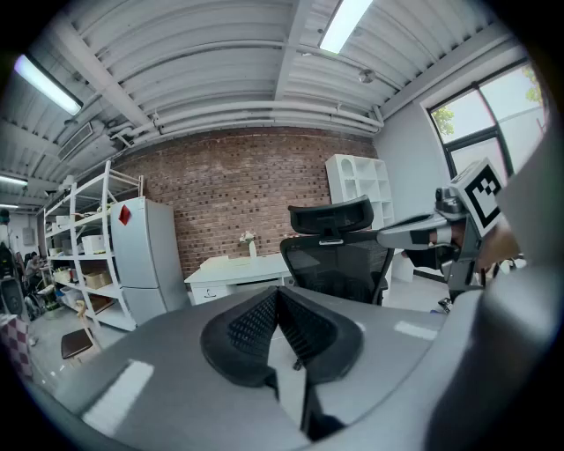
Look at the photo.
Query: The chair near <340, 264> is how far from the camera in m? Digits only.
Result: 0.53
